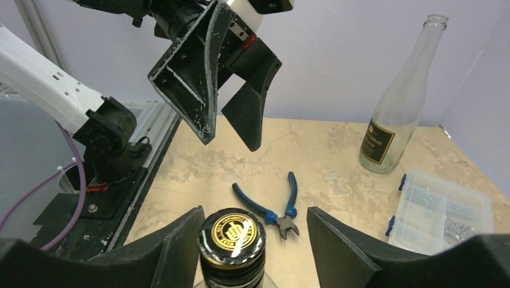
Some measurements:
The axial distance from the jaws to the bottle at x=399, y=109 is 12.1 inches.
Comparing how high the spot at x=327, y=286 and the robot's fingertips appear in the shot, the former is lower.
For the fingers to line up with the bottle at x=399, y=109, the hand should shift 10.2 inches right.
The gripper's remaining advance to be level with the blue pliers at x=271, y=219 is 6.1 inches.
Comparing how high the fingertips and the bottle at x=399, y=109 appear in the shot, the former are lower.
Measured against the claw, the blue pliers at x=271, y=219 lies right.
